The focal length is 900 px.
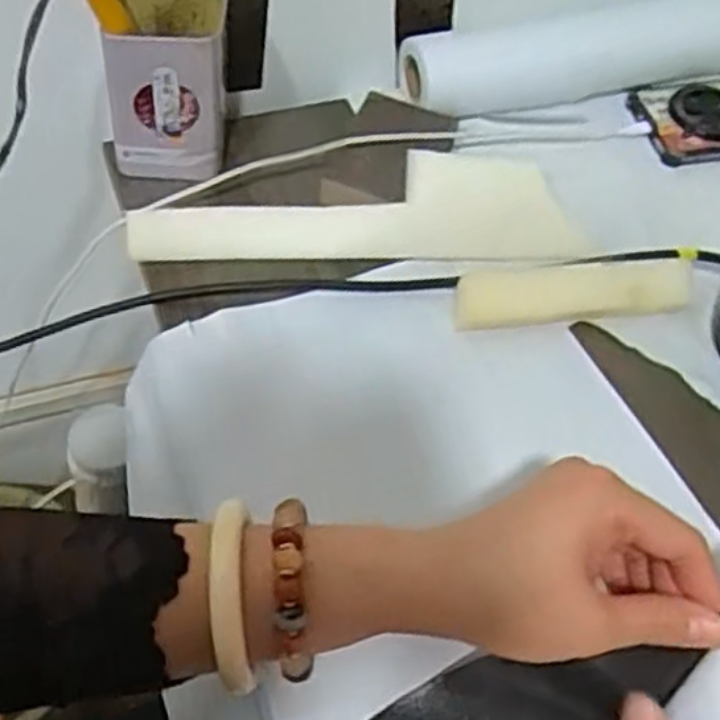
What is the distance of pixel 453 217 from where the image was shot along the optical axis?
0.576 m

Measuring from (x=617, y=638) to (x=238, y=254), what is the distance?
32.0 cm

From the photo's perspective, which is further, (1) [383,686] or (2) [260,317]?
(2) [260,317]

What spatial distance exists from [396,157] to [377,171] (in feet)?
0.054

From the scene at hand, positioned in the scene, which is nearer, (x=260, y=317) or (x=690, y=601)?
(x=690, y=601)

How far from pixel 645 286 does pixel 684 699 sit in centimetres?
25.1

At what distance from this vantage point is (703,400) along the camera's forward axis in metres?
0.550

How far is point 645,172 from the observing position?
65.5 centimetres

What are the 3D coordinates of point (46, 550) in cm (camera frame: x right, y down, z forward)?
(-13.0, 7.8, 37.3)

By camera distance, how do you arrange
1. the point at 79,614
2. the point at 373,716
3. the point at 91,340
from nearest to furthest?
the point at 79,614 < the point at 373,716 < the point at 91,340

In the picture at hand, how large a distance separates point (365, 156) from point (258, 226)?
3.81 inches

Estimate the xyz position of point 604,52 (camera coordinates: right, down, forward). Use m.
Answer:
(0.179, -0.227, 0.661)

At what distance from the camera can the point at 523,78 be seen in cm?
66.1

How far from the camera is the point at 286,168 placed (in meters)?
0.600

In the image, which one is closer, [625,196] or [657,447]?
[657,447]

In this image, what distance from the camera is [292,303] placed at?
1.813 ft

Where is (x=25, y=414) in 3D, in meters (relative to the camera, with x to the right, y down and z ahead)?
(-0.325, 0.052, 0.864)

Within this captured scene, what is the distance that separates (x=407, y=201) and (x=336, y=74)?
0.475 feet

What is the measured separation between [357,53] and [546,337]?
0.829 feet

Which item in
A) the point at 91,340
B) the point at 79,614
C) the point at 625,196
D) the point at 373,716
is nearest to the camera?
the point at 79,614

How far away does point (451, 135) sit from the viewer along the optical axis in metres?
0.621

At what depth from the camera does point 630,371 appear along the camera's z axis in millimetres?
560

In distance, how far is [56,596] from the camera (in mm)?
359
